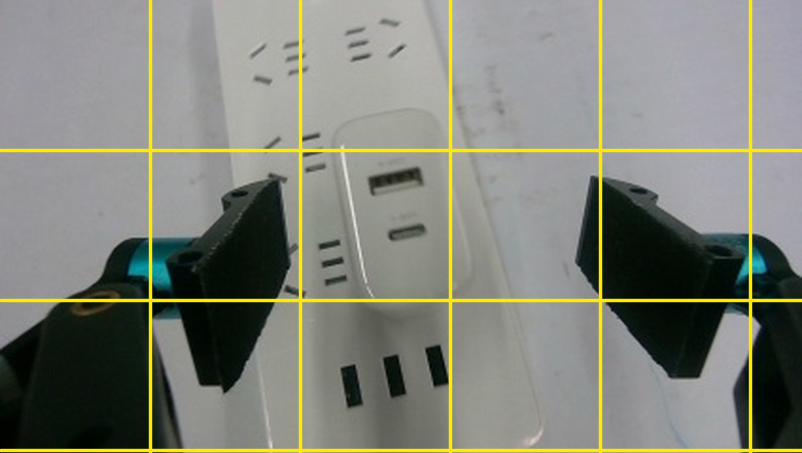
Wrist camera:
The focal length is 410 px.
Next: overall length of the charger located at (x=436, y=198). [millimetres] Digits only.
72
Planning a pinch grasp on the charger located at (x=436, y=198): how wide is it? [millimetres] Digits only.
38
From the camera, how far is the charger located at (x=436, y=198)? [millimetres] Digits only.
145
